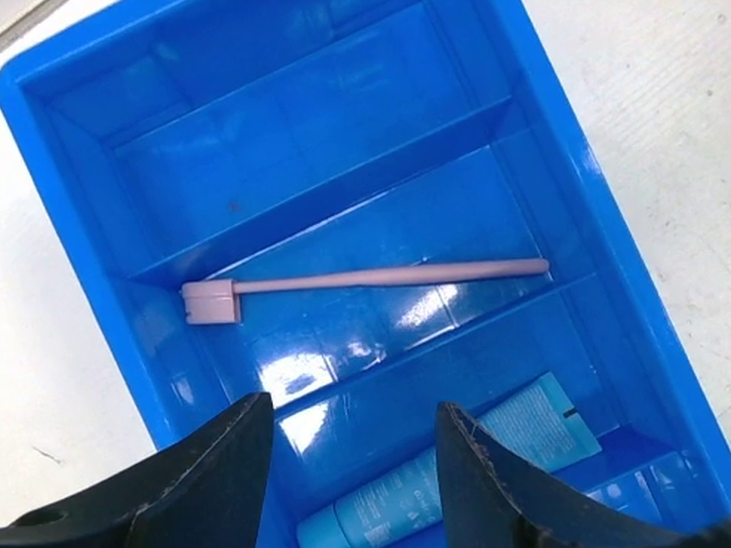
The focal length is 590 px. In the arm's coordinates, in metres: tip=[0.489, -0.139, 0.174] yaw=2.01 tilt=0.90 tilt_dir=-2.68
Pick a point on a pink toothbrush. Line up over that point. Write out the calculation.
Pink toothbrush: pixel (214, 301)
Where the gripper would land: (373, 383)
Error right in the picture ≈ -0.078 m
Error up in the picture ≈ 0.040 m
Picture right, in the arm's axes = (cos(yaw), sin(yaw)) = (cos(2.01), sin(2.01)) = (-0.425, 0.905)
Picture up, in the arm's axes = (-sin(yaw), cos(yaw)) = (-0.905, -0.425)
Move = error right · picture right + error up · picture up = -0.078 · (-0.425, 0.905) + 0.040 · (-0.905, -0.425) = (-0.003, -0.088) m
Goal = tip + move = (0.489, -0.139) + (-0.003, -0.088) = (0.486, -0.227) m
Distance to move = √((-0.003)² + (-0.088)²) = 0.088 m
Lined up before the move (within 0.02 m)? 0.088 ≥ 0.02, so no
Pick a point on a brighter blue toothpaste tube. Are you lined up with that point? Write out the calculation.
Brighter blue toothpaste tube: pixel (537, 422)
Where the gripper would land: (373, 383)
Error right in the picture ≈ 0.080 m
Error up in the picture ≈ -0.018 m
Picture right, in the arm's axes = (cos(yaw), sin(yaw)) = (cos(2.01), sin(2.01)) = (-0.425, 0.905)
Picture up, in the arm's axes = (-sin(yaw), cos(yaw)) = (-0.905, -0.425)
Move = error right · picture right + error up · picture up = 0.080 · (-0.425, 0.905) + (-0.018) · (-0.905, -0.425) = (-0.018, 0.080) m
Goal = tip + move = (0.489, -0.139) + (-0.018, 0.080) = (0.471, -0.059) m
Distance to move = √((-0.018)² + 0.080²) = 0.082 m
Lined up (within 0.02 m)? 0.082 ≥ 0.02, so no
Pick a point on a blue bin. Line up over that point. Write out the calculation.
Blue bin: pixel (233, 129)
Where the gripper would land: (373, 383)
Error right in the picture ≈ -0.074 m
Error up in the picture ≈ 0.131 m
Picture right, in the arm's axes = (cos(yaw), sin(yaw)) = (cos(2.01), sin(2.01)) = (-0.425, 0.905)
Picture up, in the arm's axes = (-sin(yaw), cos(yaw)) = (-0.905, -0.425)
Move = error right · picture right + error up · picture up = -0.074 · (-0.425, 0.905) + 0.131 · (-0.905, -0.425) = (-0.087, -0.123) m
Goal = tip + move = (0.489, -0.139) + (-0.087, -0.123) = (0.402, -0.262) m
Distance to move = √((-0.087)² + (-0.123)²) = 0.151 m
Lined up before the move (within 0.02 m)? 0.151 ≥ 0.02, so no
